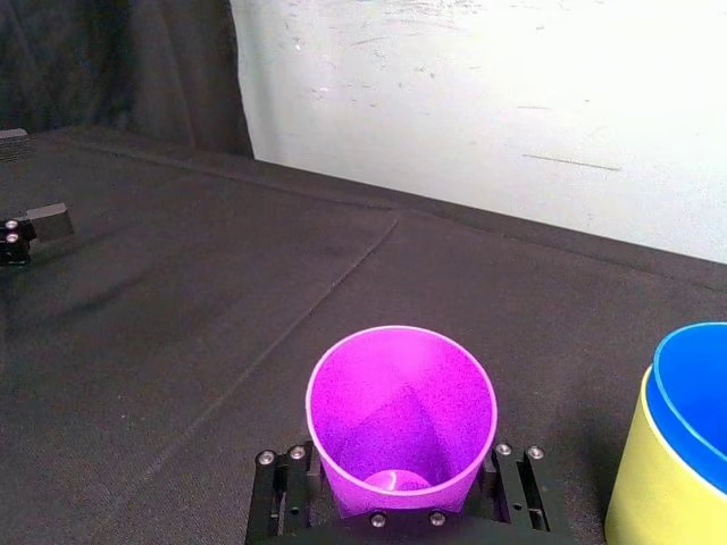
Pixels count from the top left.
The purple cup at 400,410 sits 184 millimeters from the camera.
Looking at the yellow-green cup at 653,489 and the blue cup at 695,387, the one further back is the blue cup.
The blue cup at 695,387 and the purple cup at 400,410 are 108 millimeters apart.
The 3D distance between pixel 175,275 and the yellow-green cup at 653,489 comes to 326 millimeters.
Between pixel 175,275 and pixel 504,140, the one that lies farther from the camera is pixel 504,140.
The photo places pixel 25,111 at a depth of 616 millimeters.
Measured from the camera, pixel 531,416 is 230 millimeters away.
